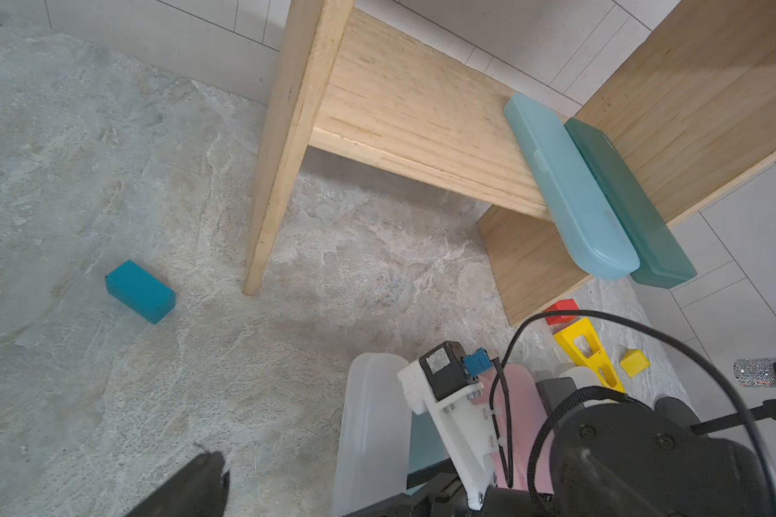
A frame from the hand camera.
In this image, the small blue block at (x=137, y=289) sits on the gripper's left.
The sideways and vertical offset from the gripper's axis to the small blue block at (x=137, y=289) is 0.223 metres to the left and 0.072 metres down.
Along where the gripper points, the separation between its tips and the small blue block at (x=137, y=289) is 0.205 metres.
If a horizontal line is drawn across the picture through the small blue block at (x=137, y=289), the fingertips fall below it.
